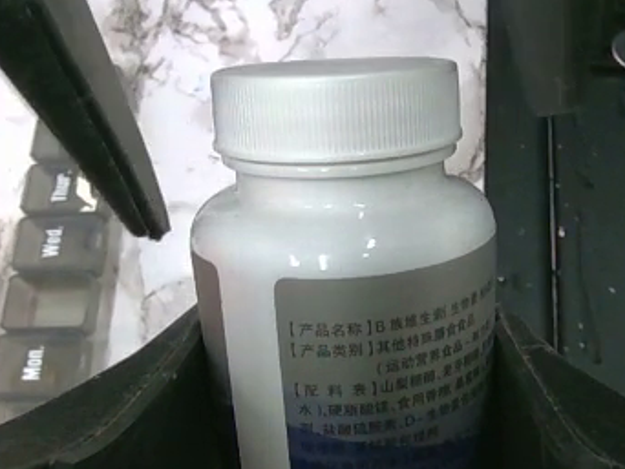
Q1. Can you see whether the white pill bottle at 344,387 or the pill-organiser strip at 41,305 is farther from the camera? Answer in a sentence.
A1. Comparing the white pill bottle at 344,387 with the pill-organiser strip at 41,305, the object at greater depth is the pill-organiser strip.

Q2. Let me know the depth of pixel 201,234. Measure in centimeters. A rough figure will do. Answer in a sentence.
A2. The camera is separated from pixel 201,234 by 11 centimeters.

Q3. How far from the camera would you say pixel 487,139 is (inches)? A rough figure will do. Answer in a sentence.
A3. The camera is separated from pixel 487,139 by 15 inches.

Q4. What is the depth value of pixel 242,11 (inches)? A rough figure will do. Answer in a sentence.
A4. From the viewpoint of this photo, pixel 242,11 is 16 inches away.

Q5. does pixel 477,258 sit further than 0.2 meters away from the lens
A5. No

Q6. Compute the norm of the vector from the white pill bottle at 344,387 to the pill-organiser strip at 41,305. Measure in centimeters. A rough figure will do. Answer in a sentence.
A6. The actual distance between the white pill bottle at 344,387 and the pill-organiser strip at 41,305 is close to 26 centimeters.

